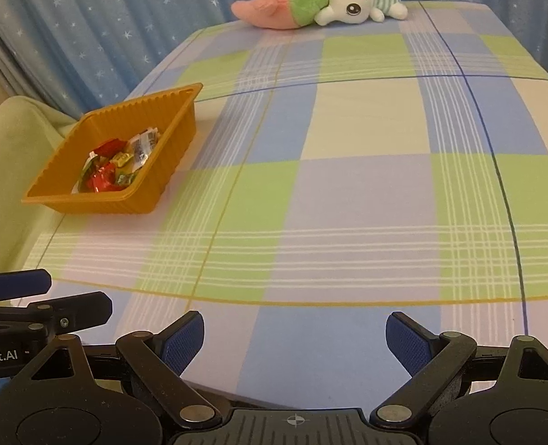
Q1. Distance to the point at (11,184) exceeds distance to the point at (536,136) by how much (inches)? Digits only.
A1. 28.4

Q2. Distance to the point at (413,75) exceeds distance to the point at (485,372) by how much (inches)? Digits only.
A2. 13.9

Q3. Distance to the point at (349,22) exceeds distance to the point at (181,171) by how much (inches)? Digits only.
A3. 6.1

Q4. Length of the straight line joining the point at (349,22) and the point at (295,268) (inches)? Digits only.
A4. 21.8

Q5. What's the camera depth reading for the point at (295,268) (inches)? Digits only.
A5. 11.6

